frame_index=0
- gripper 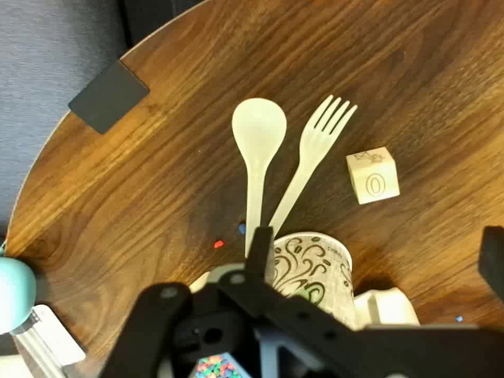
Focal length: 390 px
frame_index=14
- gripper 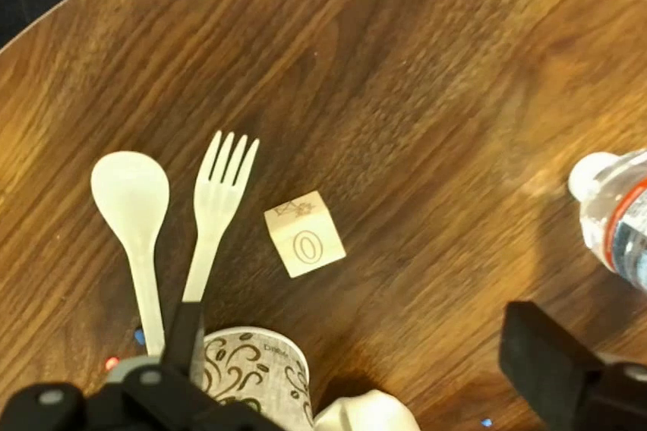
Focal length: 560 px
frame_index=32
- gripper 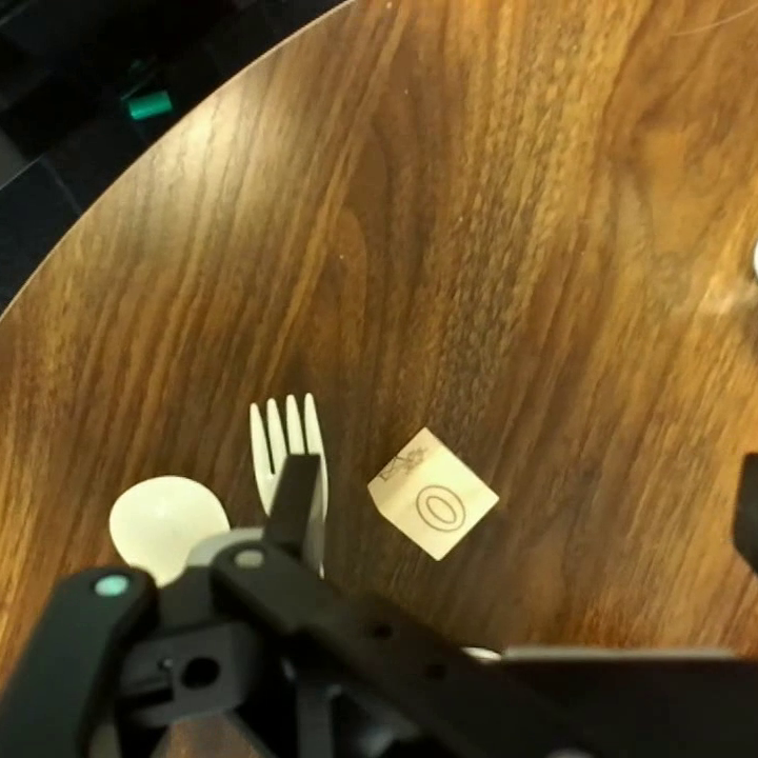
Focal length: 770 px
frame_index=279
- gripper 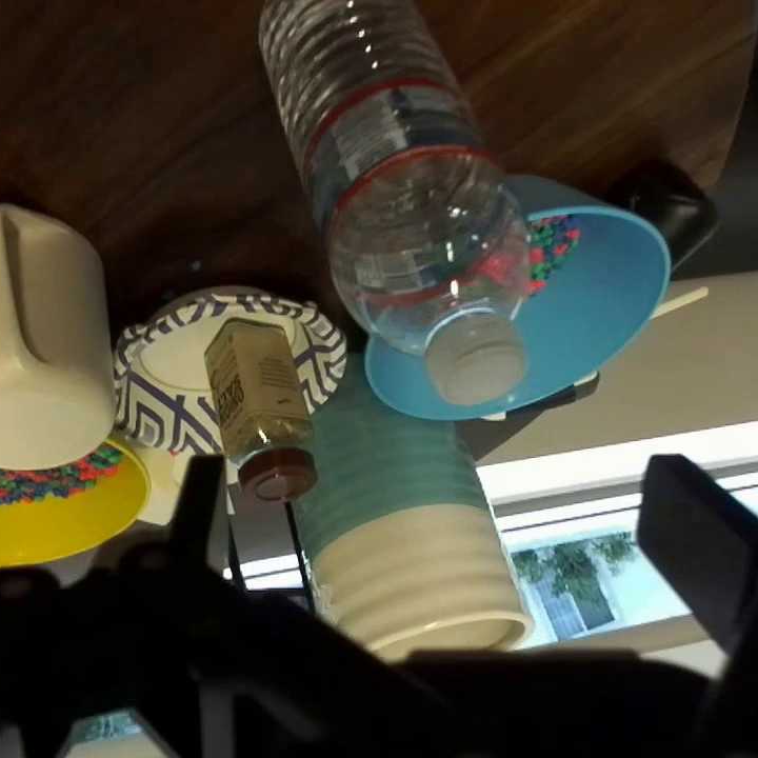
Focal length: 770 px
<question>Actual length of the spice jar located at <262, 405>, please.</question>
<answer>around 105 mm</answer>
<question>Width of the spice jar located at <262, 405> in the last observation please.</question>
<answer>The spice jar located at <262, 405> in the last observation: about 52 mm.</answer>
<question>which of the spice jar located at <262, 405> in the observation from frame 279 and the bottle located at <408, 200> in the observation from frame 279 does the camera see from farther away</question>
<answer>That's the spice jar.</answer>
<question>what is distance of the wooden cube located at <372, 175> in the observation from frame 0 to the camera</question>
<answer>273 mm.</answer>
